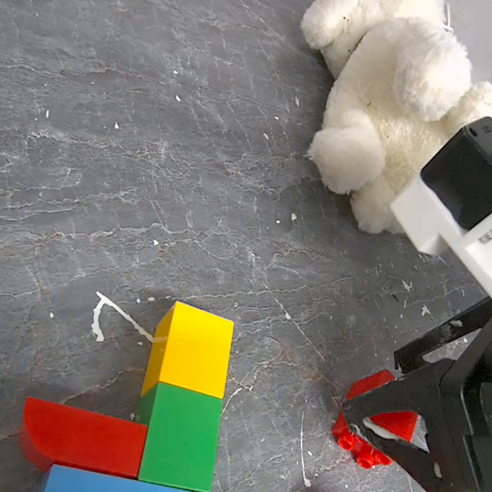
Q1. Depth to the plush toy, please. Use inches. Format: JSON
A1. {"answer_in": 11.3}

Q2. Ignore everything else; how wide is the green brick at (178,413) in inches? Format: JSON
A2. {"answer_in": 1.2}

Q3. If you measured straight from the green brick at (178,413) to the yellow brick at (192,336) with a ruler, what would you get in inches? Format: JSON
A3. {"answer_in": 1.4}

